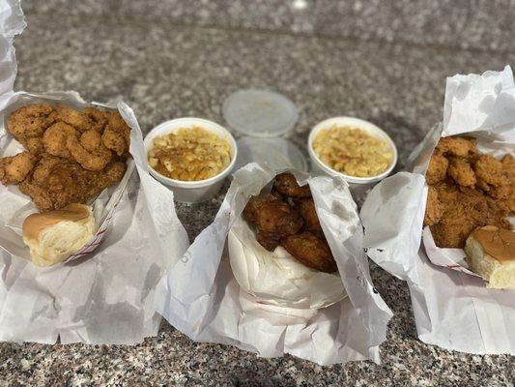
Check the length of the clear plastic lid located at 260,112.
0.112 m
0.3 m wide hole, the small white bowl located at 191,186 pass or not
(yes/no)
Yes
Before I do anything, I need to know how wide the white paper wrapper located at 268,324 is.
0.234 m
Give your best guess for how wide the fried shrimp located at 89,150 is.
0.041 m
Say the depth of the clear plastic lid located at 260,112.
1.114 m
How long would the fried chicken piece located at 67,182 be if I held it up to a ruler?
0.119 m
